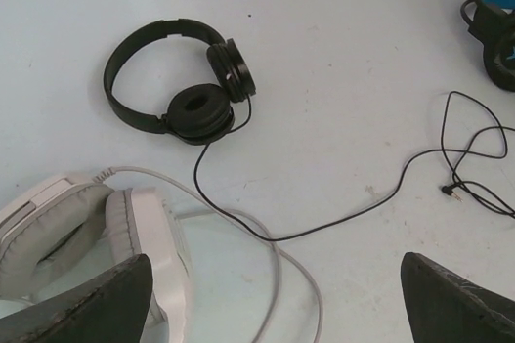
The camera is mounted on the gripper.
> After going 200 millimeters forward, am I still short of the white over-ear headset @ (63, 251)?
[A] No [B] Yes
A
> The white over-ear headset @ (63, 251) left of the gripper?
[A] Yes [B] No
A
